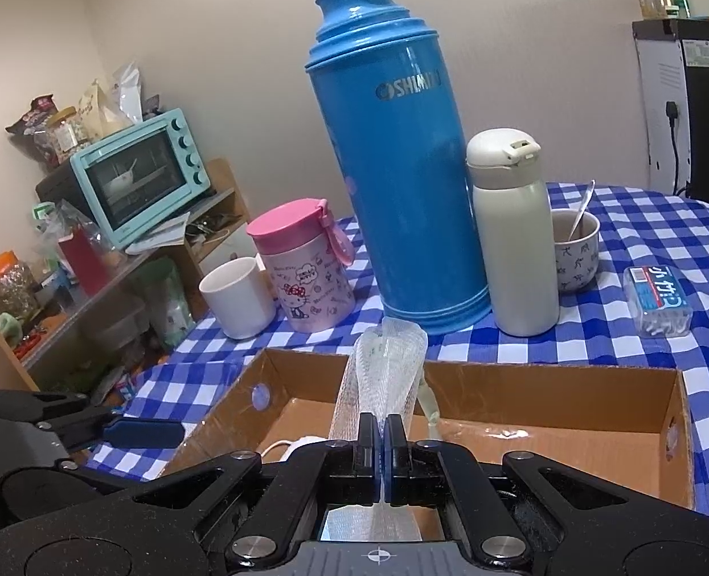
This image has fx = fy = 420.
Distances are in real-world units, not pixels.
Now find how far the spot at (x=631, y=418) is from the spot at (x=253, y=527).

28.0 cm

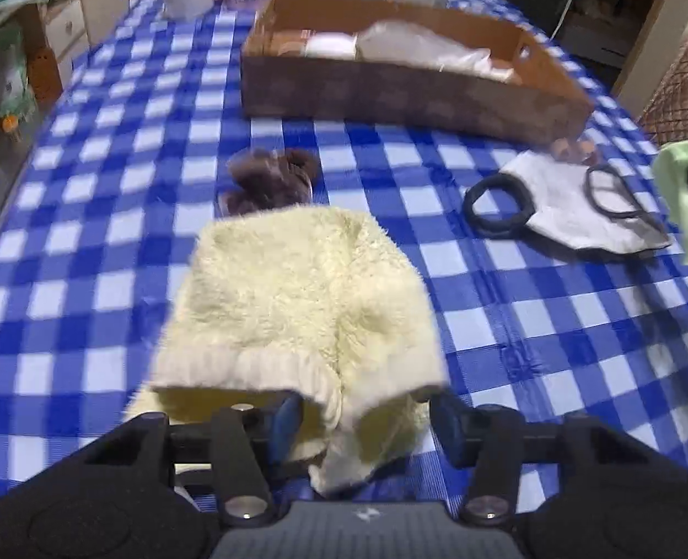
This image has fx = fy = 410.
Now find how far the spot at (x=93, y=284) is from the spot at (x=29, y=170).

18.1 cm

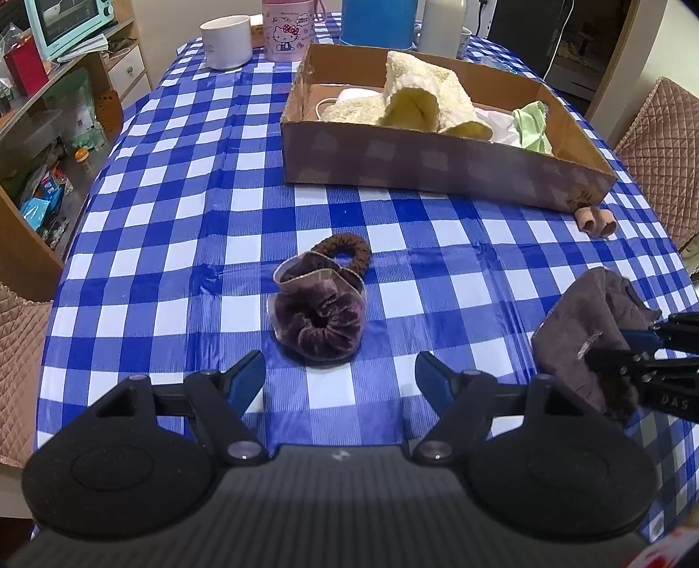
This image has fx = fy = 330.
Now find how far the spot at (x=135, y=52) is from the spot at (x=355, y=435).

136.4 cm

